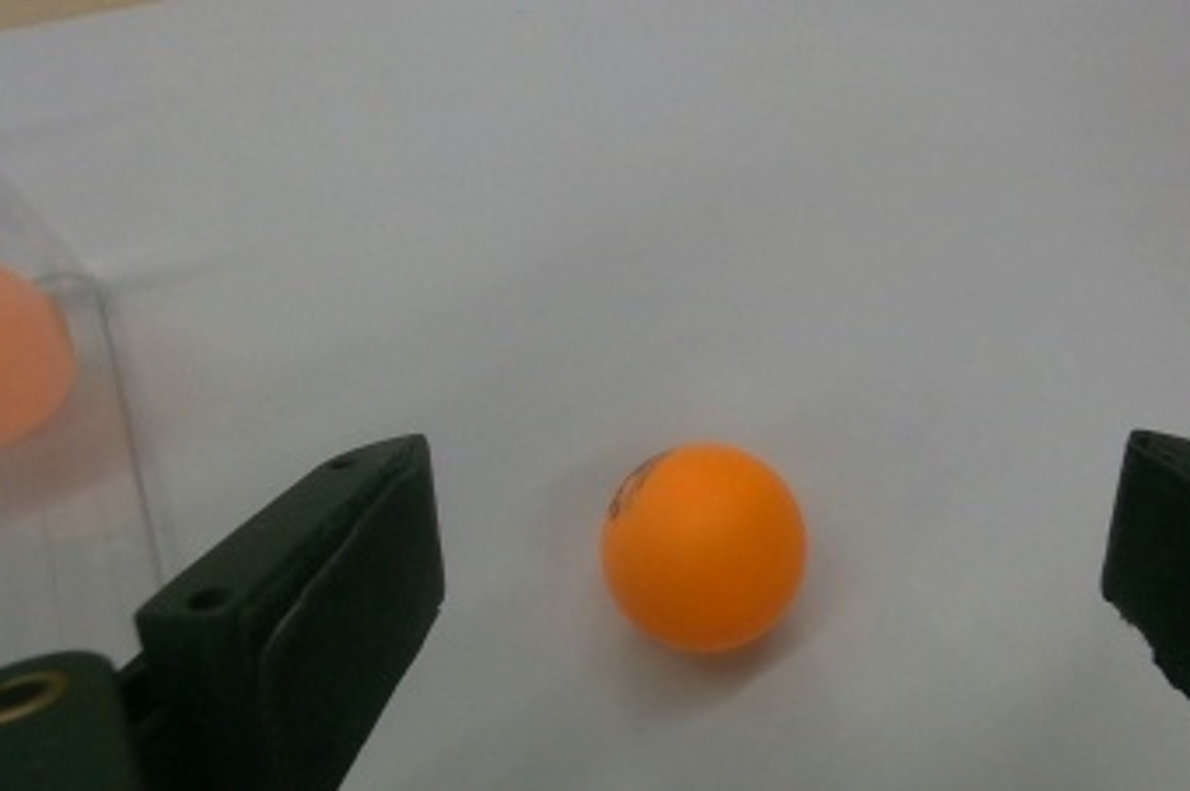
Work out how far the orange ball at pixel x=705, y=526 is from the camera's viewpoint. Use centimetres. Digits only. 13.4
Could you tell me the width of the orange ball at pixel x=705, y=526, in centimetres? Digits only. 3.7
